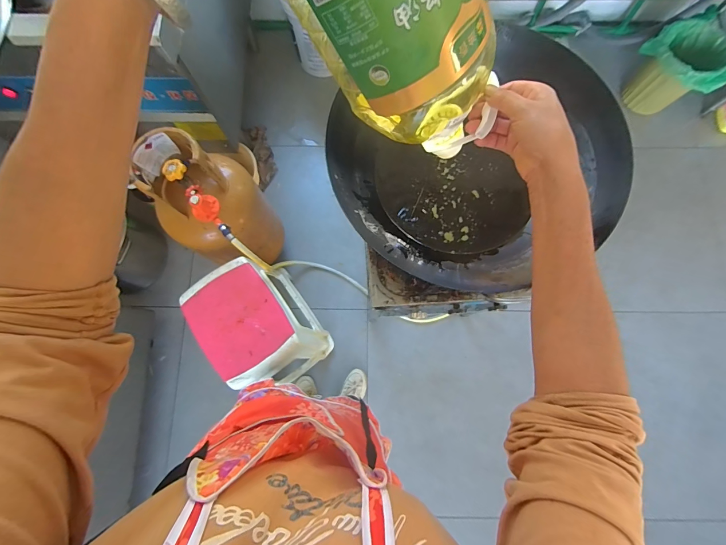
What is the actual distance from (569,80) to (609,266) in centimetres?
119.8

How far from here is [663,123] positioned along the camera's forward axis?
190.7 centimetres

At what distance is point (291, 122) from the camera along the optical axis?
6.210 feet

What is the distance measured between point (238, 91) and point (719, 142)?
2.354 meters

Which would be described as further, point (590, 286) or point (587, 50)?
point (587, 50)

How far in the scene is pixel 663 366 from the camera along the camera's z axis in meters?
1.538

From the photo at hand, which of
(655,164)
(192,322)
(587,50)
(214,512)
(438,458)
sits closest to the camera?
(214,512)

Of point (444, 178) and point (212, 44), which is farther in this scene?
point (212, 44)

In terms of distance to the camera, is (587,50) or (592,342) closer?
(592,342)

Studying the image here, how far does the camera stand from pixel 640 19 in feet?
5.723

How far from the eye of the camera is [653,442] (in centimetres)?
153.6

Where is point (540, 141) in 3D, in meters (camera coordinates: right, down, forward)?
(0.164, -0.121, 0.298)

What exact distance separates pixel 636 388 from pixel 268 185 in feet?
6.855

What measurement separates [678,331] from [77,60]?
2109 millimetres

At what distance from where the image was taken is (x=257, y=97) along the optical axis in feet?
6.074

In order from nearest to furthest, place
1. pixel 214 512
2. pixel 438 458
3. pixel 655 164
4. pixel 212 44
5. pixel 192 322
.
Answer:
1. pixel 214 512
2. pixel 192 322
3. pixel 212 44
4. pixel 438 458
5. pixel 655 164

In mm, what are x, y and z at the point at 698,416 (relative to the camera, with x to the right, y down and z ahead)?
(1487, 639, 1432)

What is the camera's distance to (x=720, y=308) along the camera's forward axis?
137.3 cm

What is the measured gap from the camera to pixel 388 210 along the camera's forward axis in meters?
0.747

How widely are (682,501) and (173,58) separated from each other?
99.94 inches

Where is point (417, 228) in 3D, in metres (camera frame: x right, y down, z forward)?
(0.125, -0.102, 0.739)

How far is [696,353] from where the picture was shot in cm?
145.9

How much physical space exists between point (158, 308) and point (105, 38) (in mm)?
1453
